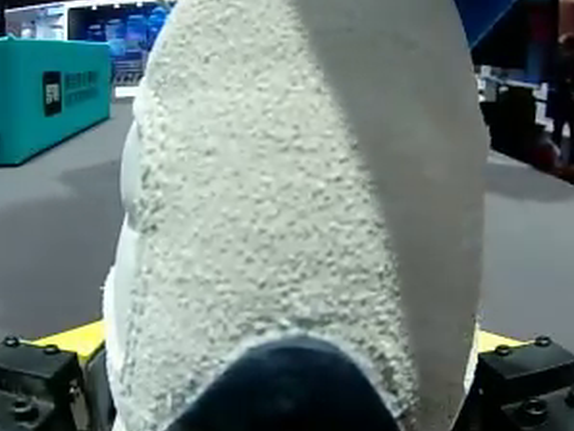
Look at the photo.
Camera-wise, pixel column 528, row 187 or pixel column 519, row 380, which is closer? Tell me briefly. pixel column 519, row 380
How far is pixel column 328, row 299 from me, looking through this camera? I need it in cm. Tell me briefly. It's about 5.2 cm away.
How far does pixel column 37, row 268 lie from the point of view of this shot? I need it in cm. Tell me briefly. 19.3 cm or so.
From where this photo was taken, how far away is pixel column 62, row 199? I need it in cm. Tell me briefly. Roughly 29.8 cm.
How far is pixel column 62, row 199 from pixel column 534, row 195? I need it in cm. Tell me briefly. It comes to 42.4 cm.
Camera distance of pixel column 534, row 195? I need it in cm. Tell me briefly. Maybe 34.2 cm.
